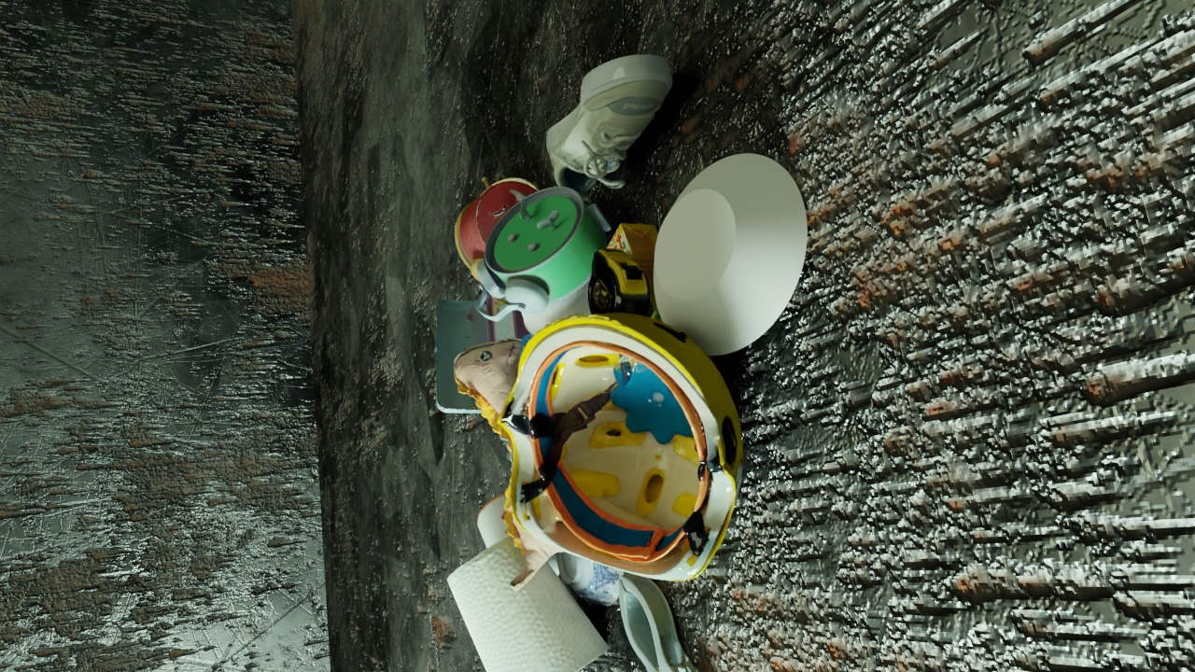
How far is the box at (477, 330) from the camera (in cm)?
112.9
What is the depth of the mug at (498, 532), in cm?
110.1
